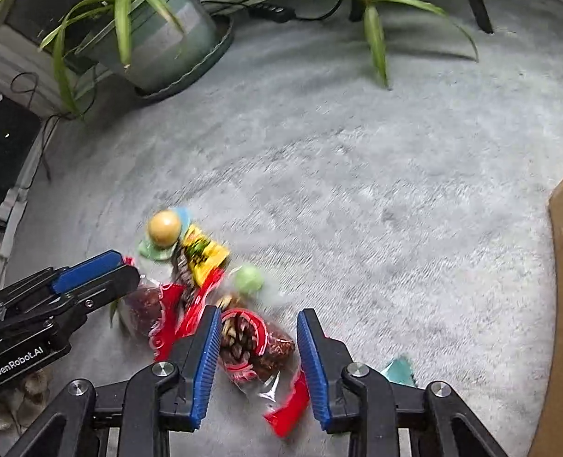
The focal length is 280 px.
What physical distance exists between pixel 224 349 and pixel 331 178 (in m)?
0.12

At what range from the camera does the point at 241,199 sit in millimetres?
189

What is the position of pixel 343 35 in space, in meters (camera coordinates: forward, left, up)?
(0.209, -0.060, 0.174)

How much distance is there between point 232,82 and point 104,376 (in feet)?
0.97

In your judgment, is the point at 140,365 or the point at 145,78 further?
the point at 145,78

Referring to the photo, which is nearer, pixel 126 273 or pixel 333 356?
pixel 333 356

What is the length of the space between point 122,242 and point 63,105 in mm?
600

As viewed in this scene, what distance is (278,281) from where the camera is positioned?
15.9cm

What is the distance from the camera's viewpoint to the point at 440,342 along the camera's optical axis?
0.11 m

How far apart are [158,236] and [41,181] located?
0.48 meters

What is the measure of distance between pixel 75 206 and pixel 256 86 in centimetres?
27.3

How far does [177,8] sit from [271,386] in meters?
0.32

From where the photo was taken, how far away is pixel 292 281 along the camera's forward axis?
0.512 feet

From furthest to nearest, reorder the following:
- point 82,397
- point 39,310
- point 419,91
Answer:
1. point 419,91
2. point 39,310
3. point 82,397

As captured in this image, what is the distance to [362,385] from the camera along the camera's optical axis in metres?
0.07

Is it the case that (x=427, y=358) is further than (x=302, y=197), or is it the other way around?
(x=302, y=197)

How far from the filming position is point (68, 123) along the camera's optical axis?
1.520 feet

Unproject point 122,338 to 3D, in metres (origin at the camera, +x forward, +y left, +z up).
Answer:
(0.193, 0.128, -0.089)

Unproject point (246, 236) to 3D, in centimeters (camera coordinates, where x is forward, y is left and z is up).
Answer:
(17.7, 2.2, -0.5)

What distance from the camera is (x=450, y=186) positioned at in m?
0.14

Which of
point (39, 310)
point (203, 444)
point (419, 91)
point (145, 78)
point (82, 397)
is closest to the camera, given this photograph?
point (82, 397)

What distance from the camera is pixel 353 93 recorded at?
18.3cm

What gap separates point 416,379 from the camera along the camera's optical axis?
0.370ft
